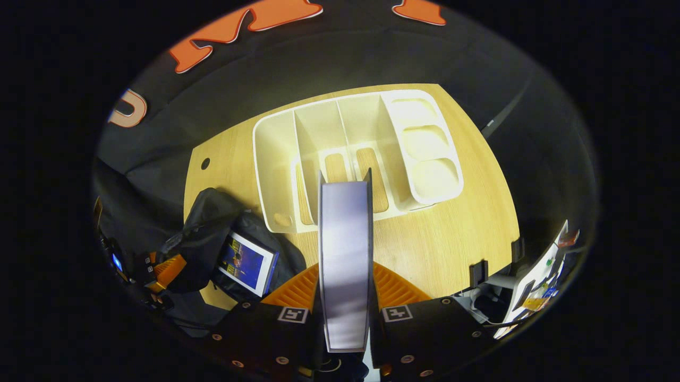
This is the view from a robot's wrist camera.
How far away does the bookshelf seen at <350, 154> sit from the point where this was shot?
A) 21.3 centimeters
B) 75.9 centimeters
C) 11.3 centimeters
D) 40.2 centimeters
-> D) 40.2 centimeters
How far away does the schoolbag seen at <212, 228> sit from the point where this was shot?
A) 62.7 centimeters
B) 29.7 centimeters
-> B) 29.7 centimeters
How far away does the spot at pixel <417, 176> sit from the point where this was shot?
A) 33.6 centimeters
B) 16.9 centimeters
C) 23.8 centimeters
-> C) 23.8 centimeters
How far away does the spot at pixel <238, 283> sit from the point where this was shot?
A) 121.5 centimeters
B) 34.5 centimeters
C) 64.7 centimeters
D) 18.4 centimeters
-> B) 34.5 centimeters
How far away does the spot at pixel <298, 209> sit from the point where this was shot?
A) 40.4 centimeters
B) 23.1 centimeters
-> A) 40.4 centimeters
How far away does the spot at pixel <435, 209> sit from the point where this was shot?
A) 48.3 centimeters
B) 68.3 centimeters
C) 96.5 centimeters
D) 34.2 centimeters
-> D) 34.2 centimeters
